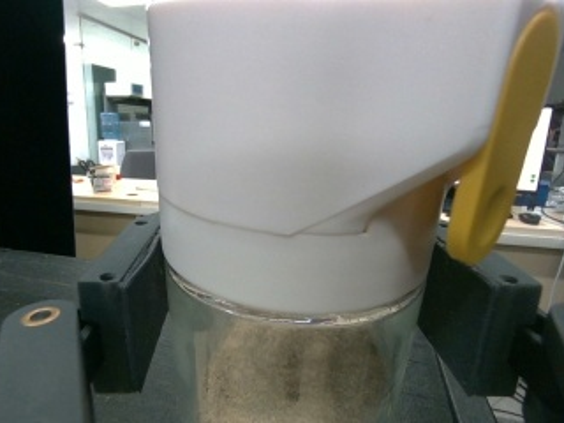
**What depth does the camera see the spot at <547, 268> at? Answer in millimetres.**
1380

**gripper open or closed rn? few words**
partly open, around the jar

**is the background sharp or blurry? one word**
Blurry

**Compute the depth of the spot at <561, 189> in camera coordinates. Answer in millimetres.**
1943

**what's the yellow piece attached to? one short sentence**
The yellow piece is on the side of the white lid.

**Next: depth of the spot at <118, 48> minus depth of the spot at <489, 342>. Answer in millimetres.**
4684

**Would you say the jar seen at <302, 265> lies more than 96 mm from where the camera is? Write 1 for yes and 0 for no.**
0

